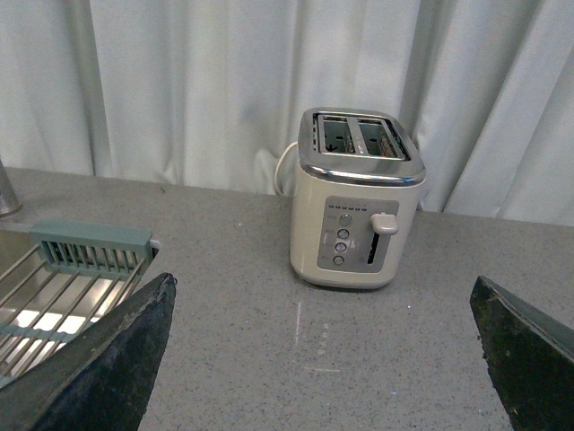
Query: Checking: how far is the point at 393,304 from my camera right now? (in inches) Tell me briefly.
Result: Depth: 18.7 in.
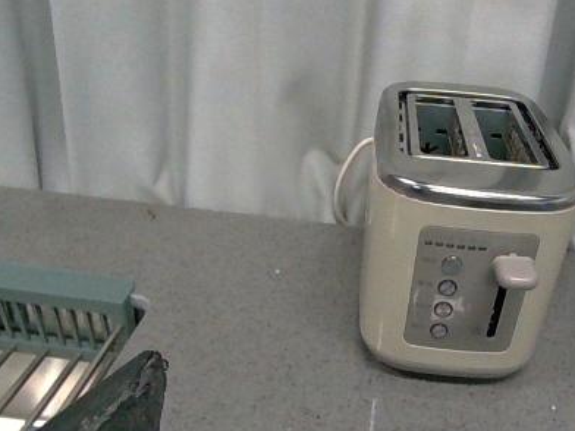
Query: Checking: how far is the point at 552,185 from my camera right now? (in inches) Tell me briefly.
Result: Depth: 15.4 in.
